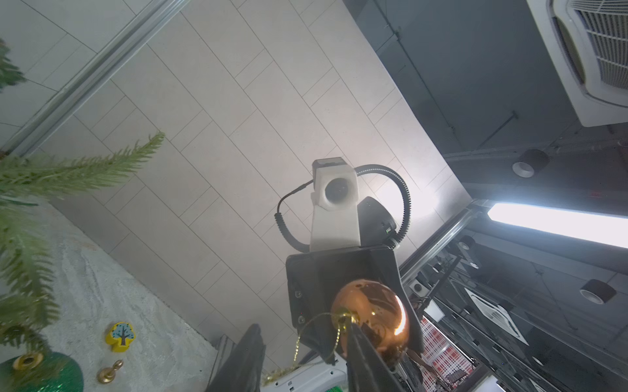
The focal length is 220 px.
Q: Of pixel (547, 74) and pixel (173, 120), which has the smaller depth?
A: Pixel (173, 120).
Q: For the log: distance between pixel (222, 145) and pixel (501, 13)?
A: About 2.260 m.
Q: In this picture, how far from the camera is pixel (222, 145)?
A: About 0.633 m.
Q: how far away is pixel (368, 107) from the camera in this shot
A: About 0.692 m.
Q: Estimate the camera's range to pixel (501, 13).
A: About 1.607 m.
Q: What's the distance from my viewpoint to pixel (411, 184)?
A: About 0.755 m.
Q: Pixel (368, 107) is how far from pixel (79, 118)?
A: About 0.794 m.
